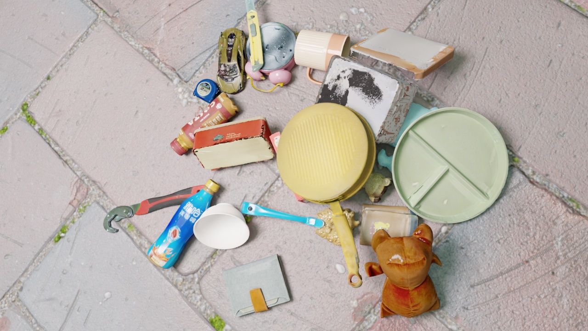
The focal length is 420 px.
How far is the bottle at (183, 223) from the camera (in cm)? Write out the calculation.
Endpoints: (215, 182), (155, 264)
Real size ≈ 22.8 cm
Size in the image = sqrt((215 - 155)^2 + (264 - 182)^2) = 102 px
Distance from the camera = focal length * real size / size in the image = 420 * 22.8 / 102 = 93.9 cm
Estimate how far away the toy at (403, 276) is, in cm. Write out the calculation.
Endpoints: (418, 225), (418, 315)
Real size ≈ 17.2 cm
Size in the image = 315 - 225 = 90 px
Distance from the camera = focal length * real size / size in the image = 420 * 17.2 / 90 = 80.3 cm
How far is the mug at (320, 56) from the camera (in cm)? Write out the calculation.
Endpoints: (293, 55), (349, 55)
Real size ≈ 12.3 cm
Size in the image = 349 - 293 = 56 px
Distance from the camera = focal length * real size / size in the image = 420 * 12.3 / 56 = 92.2 cm
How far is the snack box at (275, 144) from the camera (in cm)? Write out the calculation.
Endpoints: (274, 133), (300, 202)
Real size ≈ 15.9 cm
Size in the image = sqrt((300 - 274)^2 + (202 - 133)^2) = 74 px
Distance from the camera = focal length * real size / size in the image = 420 * 15.9 / 74 = 90.2 cm
